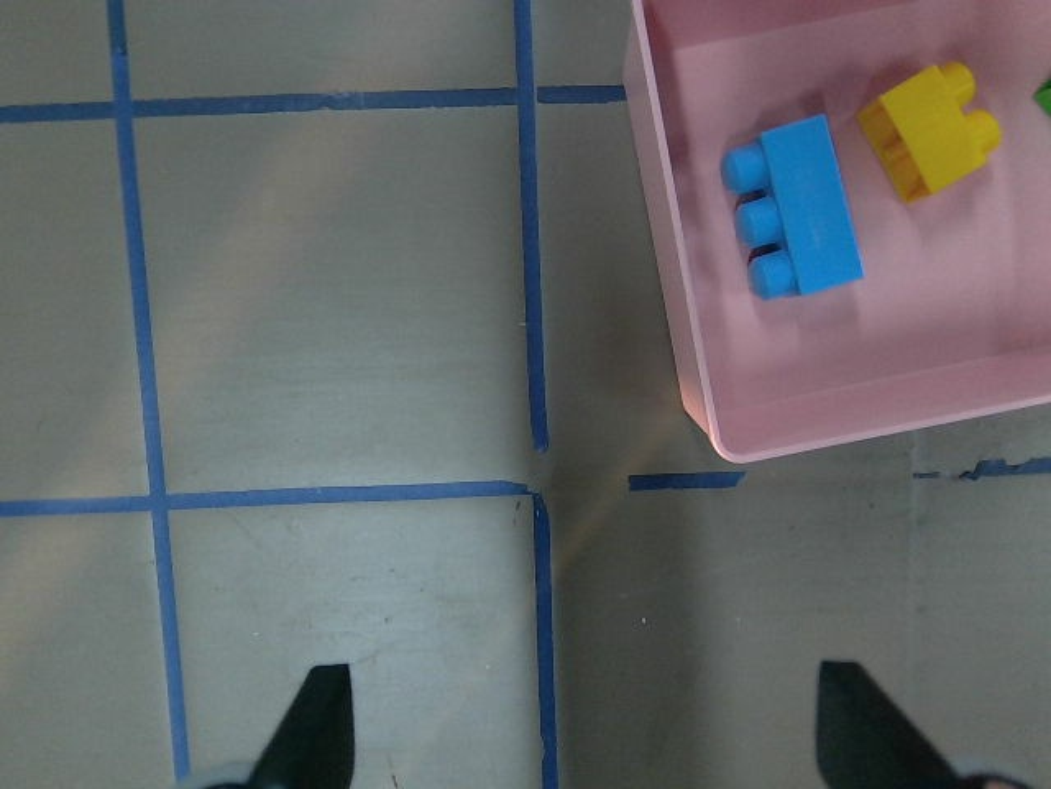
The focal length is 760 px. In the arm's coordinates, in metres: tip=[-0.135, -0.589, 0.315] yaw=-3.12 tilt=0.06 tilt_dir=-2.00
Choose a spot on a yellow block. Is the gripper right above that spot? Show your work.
Yellow block: at (922, 135)
Where the gripper would land: (539, 461)
Error right in the picture ≈ 0.218 m
Error up in the picture ≈ 0.184 m
Picture right, in the arm's axes = (cos(yaw), sin(yaw)) = (cos(-3.12), sin(-3.12)) = (-1.000, -0.022)
Picture up, in the arm's axes = (-sin(yaw), cos(yaw)) = (0.022, -1.000)
Move = error right × picture right + error up × picture up = 0.218 × (-1.000, -0.022) + 0.184 × (0.022, -1.000) = (-0.214, -0.189) m
New position = tip + move = (-0.135, -0.589) + (-0.214, -0.189) = (-0.349, -0.778) m
Distance to move = √((-0.214)² + (-0.189)²) = 0.286 m
Lined up (within 0.02 m)? 0.286 ≥ 0.02, so no
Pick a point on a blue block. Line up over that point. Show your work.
Blue block: at (793, 217)
Where the gripper would land: (539, 461)
Error right in the picture ≈ 0.147 m
Error up in the picture ≈ 0.141 m
Picture right, in the arm's axes = (cos(yaw), sin(yaw)) = (cos(-3.12), sin(-3.12)) = (-1.000, -0.022)
Picture up, in the arm's axes = (-sin(yaw), cos(yaw)) = (0.022, -1.000)
Move = error right × picture right + error up × picture up = 0.147 × (-1.000, -0.022) + 0.141 × (0.022, -1.000) = (-0.144, -0.144) m
New position = tip + move = (-0.135, -0.589) + (-0.144, -0.144) = (-0.279, -0.733) m
Distance to move = √((-0.144)² + (-0.144)²) = 0.204 m
Lined up before the move (within 0.02 m)? 0.204 ≥ 0.02, so no
